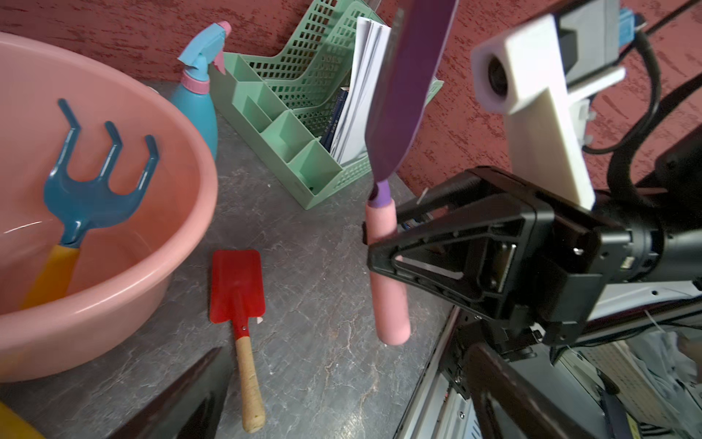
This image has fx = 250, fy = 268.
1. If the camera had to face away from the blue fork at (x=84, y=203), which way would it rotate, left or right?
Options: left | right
right
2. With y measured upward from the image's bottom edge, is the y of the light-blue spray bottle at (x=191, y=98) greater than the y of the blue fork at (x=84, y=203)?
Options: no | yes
yes
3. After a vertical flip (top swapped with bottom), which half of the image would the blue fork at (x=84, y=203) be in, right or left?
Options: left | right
left
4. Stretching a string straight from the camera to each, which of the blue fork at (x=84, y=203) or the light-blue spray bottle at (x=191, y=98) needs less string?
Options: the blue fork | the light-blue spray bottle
the blue fork
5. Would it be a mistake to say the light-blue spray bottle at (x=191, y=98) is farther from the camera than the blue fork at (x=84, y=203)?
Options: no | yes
no
